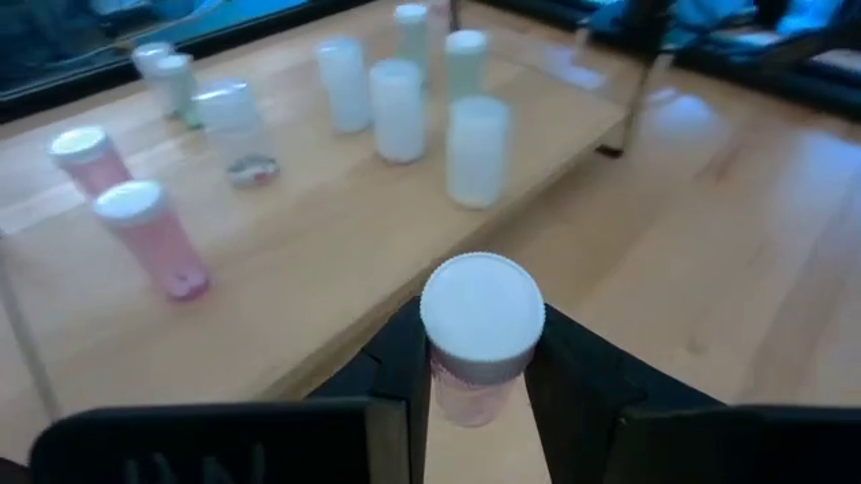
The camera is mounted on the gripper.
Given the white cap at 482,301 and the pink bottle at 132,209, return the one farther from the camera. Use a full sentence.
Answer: Between the pink bottle at 132,209 and the white cap at 482,301, the one that lies farther from the camera is the pink bottle.
